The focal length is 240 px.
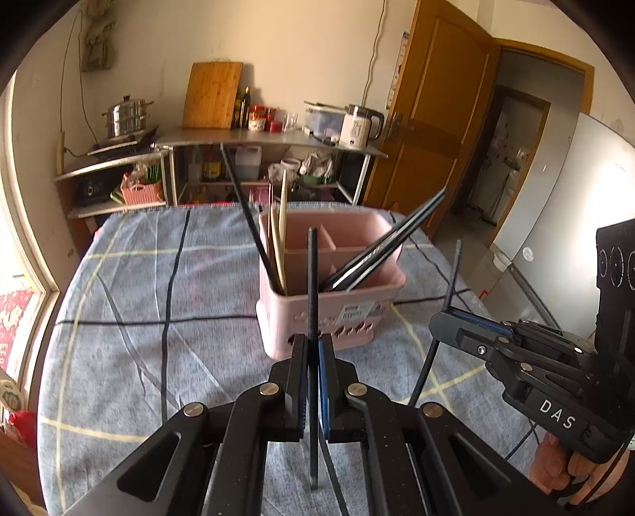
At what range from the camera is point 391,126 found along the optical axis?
45.47 inches

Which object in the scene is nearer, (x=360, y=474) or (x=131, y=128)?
(x=360, y=474)

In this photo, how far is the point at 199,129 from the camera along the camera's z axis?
3.584ft

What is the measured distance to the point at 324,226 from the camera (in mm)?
278

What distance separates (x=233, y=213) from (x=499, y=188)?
4.01m

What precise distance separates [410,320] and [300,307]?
0.689 ft

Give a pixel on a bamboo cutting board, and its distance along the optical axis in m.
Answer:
[213, 95], 1.023 m

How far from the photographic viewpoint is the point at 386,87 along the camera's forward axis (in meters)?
1.26

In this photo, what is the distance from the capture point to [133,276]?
0.31m

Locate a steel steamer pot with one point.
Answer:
[127, 117]

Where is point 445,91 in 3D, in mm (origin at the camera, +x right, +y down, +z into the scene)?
(810, -1149, 1009)

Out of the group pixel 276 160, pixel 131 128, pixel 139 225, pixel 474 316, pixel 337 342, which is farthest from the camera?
pixel 276 160

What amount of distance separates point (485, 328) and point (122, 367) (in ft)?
1.16

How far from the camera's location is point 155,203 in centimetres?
100.1

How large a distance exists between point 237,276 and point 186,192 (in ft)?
4.08

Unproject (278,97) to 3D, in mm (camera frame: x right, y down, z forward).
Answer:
(-221, -1110, 1192)

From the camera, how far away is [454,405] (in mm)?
255

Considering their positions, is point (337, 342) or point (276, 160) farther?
point (276, 160)

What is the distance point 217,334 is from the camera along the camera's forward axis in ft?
0.92

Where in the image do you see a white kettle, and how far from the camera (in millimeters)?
[359, 126], 1041 millimeters
